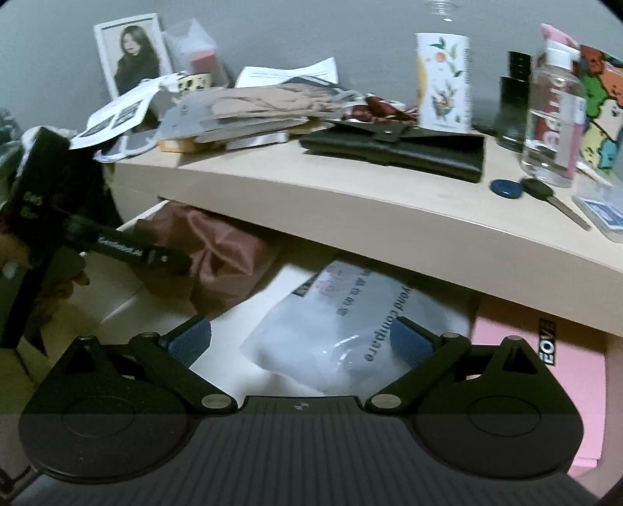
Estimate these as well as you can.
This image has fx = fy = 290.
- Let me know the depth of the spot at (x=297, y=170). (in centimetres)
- Its depth is about 23.4 cm.
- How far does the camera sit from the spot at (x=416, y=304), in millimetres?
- That's 205 mm.
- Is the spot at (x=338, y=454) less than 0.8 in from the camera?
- no
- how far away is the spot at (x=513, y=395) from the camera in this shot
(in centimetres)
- 4.7 cm from the camera.
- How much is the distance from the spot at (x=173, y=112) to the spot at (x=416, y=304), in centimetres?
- About 39.0 cm, straight-line.
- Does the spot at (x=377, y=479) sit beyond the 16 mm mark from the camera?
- yes
